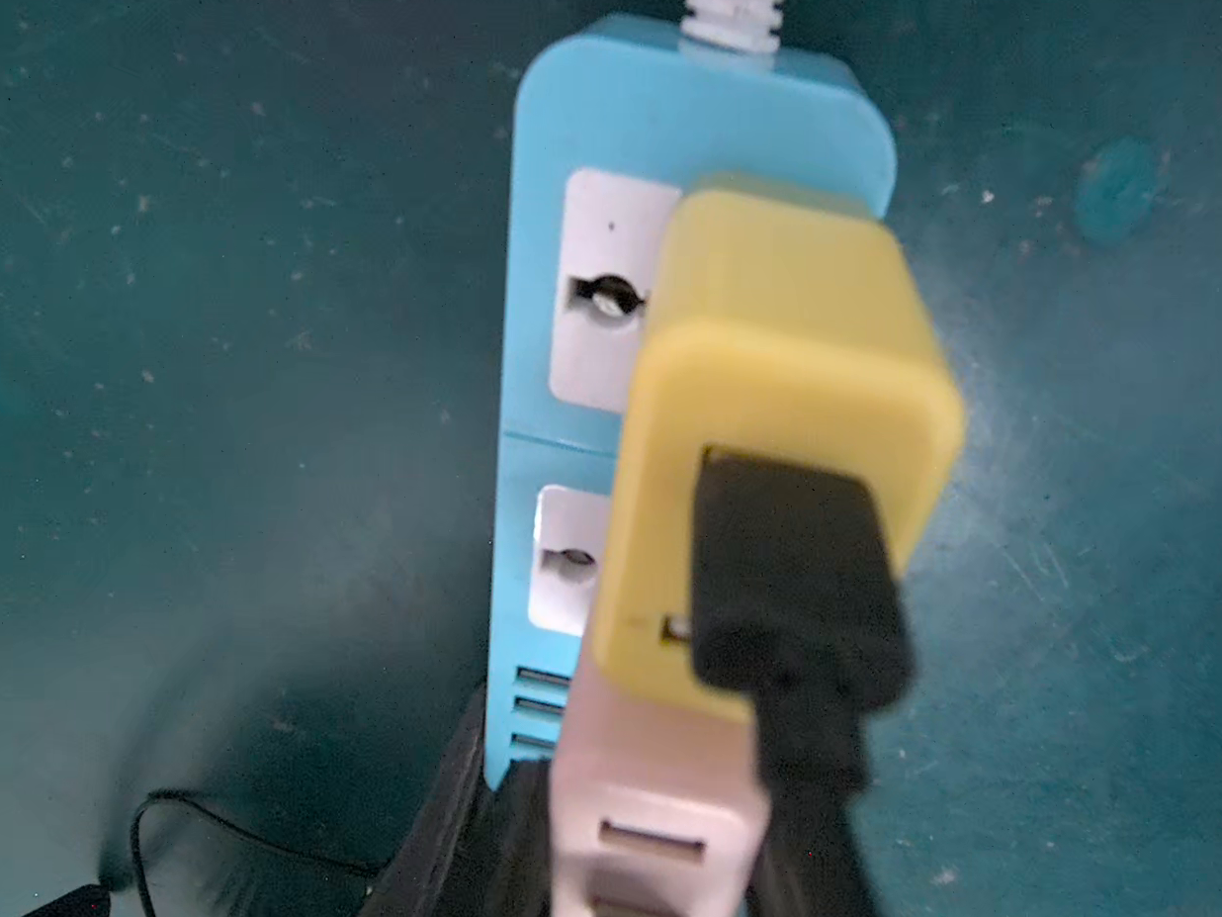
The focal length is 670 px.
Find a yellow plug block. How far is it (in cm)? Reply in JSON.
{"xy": [788, 366], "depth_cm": 5.9}
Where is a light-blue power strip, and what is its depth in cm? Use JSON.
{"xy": [637, 102], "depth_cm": 8.3}
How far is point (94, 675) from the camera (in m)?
0.220
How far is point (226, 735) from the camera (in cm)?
22.7
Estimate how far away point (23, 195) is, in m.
0.139
